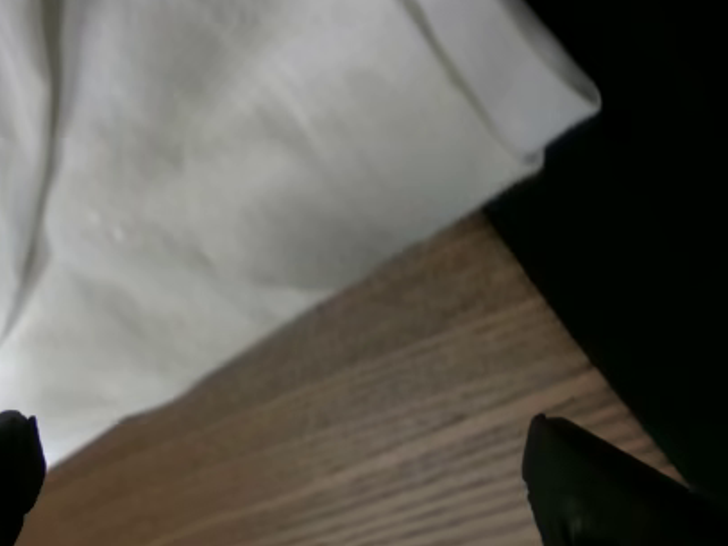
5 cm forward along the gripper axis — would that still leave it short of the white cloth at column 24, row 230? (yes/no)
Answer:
yes
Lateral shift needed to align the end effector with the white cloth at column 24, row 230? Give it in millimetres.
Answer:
77 left
